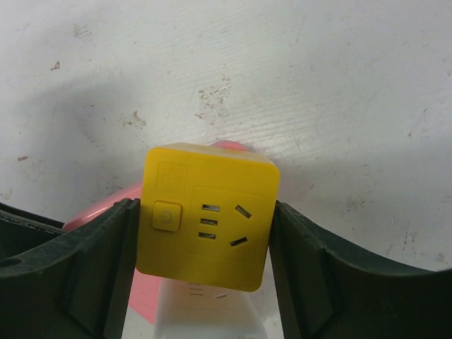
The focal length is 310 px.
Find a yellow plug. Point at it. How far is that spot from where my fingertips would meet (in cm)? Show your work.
Where the fingertips would meet: pixel (203, 206), depth ≈ 14.9 cm
Yellow plug: pixel (210, 185), depth ≈ 13.1 cm
Ahead = object depth - fingertip depth = 13.1 - 14.9 = -1.8 cm
Right of the fingertips ≈ 0.4 cm
Down from the fingertips ≈ -1.1 cm
Straight-line distance = √(ahead² + right² + down²) = √((-1.8)² + 0.4² + (-1.1)²) = 2.1 cm
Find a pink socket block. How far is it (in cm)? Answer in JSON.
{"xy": [146, 282], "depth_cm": 20.1}
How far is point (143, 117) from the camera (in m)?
0.253
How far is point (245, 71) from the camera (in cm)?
22.9
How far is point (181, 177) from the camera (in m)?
0.132
